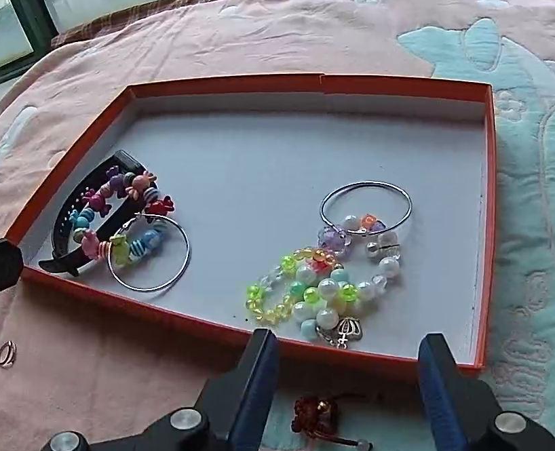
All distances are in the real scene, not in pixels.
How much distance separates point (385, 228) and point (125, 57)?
43.5 centimetres

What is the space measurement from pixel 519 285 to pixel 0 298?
1.101ft

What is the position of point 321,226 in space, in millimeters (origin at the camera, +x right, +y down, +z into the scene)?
(24, 0, 226)

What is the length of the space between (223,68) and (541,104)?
0.951 ft

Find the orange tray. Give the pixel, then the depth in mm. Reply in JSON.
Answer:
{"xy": [487, 235], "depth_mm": 174}

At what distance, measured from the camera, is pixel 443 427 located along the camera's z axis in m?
0.080

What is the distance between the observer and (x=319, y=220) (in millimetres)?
230

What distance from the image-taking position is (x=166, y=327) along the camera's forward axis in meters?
0.200

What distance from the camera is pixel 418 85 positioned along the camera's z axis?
0.253 meters

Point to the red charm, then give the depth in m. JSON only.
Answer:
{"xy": [321, 416], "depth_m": 0.151}

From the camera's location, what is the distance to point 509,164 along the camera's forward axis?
22.4 cm

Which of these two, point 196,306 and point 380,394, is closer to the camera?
point 380,394

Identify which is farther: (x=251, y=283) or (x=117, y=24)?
(x=117, y=24)

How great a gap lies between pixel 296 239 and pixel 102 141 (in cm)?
20.9

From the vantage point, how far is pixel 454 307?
17.4 centimetres

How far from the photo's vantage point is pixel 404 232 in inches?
8.24

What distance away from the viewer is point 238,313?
0.203 meters

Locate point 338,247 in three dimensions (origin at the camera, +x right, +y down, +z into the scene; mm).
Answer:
(30, 11, 206)

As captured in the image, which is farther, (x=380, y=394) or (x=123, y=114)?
(x=123, y=114)
